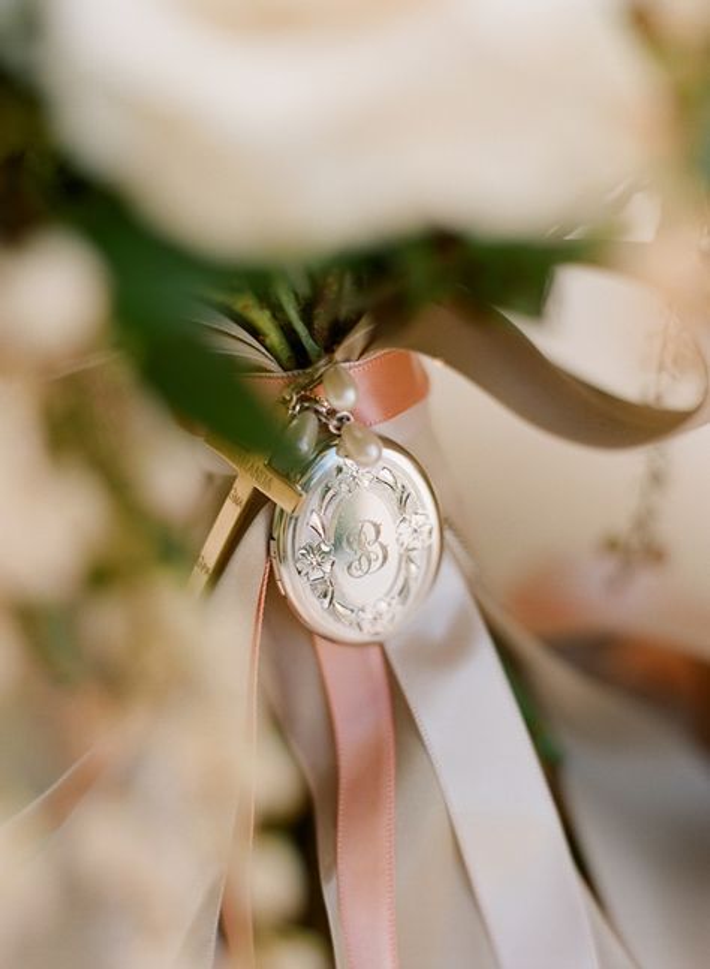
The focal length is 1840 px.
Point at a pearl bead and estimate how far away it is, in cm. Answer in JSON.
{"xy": [295, 442], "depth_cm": 29.1}
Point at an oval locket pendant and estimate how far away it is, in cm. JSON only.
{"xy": [358, 545], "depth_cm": 30.8}
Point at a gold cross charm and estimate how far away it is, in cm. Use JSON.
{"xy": [240, 508], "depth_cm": 30.9}
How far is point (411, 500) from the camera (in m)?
0.312
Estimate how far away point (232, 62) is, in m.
0.184
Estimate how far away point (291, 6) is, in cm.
18.4
